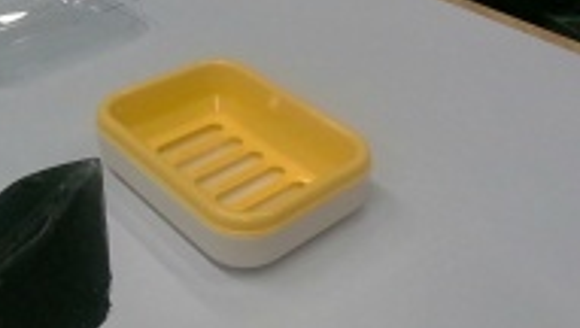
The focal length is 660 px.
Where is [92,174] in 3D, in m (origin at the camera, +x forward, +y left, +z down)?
(0.084, 0.025, 0.001)

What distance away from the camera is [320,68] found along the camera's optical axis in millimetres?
459

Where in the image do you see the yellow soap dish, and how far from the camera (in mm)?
[241,159], 353 mm

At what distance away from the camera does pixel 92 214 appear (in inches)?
3.20

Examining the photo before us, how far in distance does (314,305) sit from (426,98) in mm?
195

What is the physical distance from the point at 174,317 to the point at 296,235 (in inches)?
2.49

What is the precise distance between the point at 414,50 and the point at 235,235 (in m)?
0.264

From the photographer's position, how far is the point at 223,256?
0.292m

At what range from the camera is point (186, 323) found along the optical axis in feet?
0.913

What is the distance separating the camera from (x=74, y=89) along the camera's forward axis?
1.391 feet

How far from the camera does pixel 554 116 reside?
0.421 m

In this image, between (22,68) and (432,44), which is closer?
(22,68)

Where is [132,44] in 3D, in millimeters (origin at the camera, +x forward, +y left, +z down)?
(475, 113, -86)

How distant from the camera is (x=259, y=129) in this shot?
1.210ft

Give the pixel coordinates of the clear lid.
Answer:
(34, 16)

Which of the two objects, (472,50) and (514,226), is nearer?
(514,226)

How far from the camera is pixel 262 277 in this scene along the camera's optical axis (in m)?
0.300

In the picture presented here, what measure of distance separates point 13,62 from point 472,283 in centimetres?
33.2

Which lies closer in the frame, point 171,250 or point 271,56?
point 171,250
